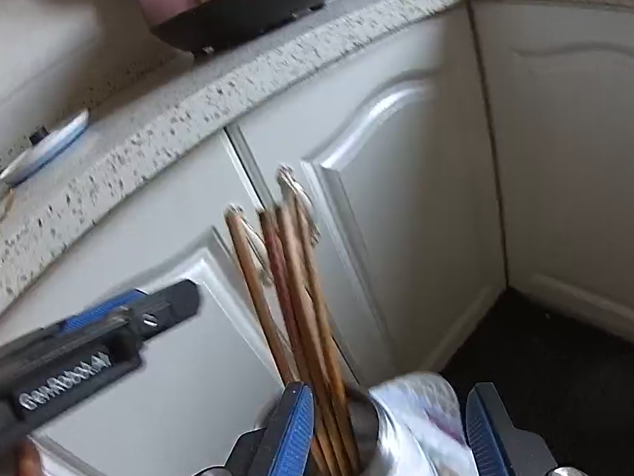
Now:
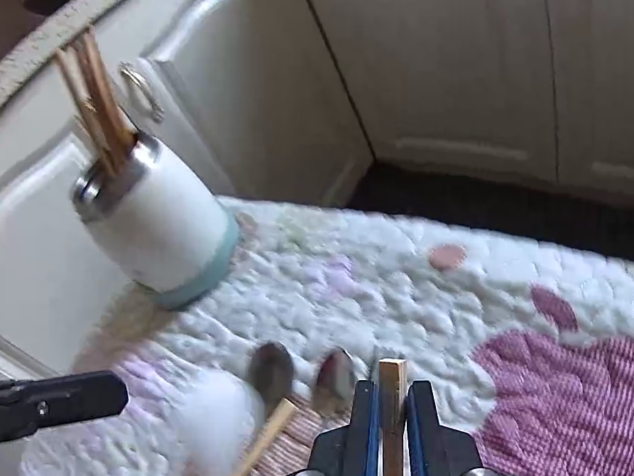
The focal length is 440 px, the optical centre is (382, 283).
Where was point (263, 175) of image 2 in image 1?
[406, 311]
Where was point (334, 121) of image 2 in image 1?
[481, 246]
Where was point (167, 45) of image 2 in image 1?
[337, 148]
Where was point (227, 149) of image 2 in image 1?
[379, 282]
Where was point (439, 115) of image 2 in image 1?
[591, 267]
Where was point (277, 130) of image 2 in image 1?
[428, 257]
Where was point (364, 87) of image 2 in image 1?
[520, 216]
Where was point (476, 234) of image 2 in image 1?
out of view
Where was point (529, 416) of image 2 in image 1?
out of view
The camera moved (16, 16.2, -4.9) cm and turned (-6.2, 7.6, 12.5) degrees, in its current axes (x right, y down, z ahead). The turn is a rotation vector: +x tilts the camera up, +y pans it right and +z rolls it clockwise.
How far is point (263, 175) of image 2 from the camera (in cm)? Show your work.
Same point in image 1: (406, 311)
Lens distortion: small
With the camera's turn undone = (406, 311) rotated by (6.2, -7.6, -12.5) degrees = (348, 264)
Parallax in y = 264 - 175 = 89 px
Pixels from centre = 264 - 283 = -19 px
Depth = (focal length · move down - pixels from centre · move ahead) / parallax = (440 · 16.2 - (-19) · (-4.9)) / 89 = (7128 - 93.1) / 89 = 7034.9 / 89 = 79.0 cm
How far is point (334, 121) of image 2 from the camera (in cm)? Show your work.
Same point in image 1: (481, 246)
Lens distortion: too large to triangulate
Depth by eye ≈ 92.2 cm
